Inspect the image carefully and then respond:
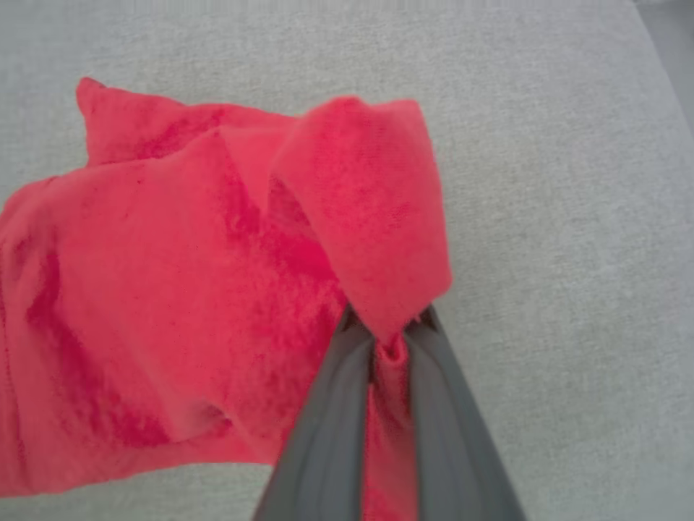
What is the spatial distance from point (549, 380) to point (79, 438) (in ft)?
0.709

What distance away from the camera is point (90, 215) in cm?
15.5

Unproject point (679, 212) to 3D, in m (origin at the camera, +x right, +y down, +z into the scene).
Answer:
(0.187, -0.027, 0.175)

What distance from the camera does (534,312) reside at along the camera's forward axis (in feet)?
0.562

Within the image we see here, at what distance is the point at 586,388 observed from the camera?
0.163 metres

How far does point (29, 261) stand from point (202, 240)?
78mm

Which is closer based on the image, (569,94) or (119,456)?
(119,456)

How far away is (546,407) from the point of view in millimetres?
163

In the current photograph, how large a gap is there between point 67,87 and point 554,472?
0.337m

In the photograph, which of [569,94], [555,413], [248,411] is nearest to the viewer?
[248,411]

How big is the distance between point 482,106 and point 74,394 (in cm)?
24.3

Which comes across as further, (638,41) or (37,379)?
(638,41)

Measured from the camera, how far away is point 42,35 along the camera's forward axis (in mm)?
229

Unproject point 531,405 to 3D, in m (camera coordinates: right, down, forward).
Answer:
(0.091, 0.071, 0.164)

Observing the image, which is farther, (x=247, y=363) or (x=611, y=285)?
(x=611, y=285)

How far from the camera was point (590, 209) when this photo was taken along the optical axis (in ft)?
0.585

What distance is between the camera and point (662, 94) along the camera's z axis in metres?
0.190

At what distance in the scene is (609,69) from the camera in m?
0.194

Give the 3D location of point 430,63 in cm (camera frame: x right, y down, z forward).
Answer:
(4.8, -11.6, 19.9)

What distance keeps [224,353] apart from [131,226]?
65 millimetres

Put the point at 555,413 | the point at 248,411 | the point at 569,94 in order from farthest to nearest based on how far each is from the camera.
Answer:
the point at 569,94 > the point at 555,413 > the point at 248,411

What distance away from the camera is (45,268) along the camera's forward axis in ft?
0.516

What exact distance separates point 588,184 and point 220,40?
0.750 feet
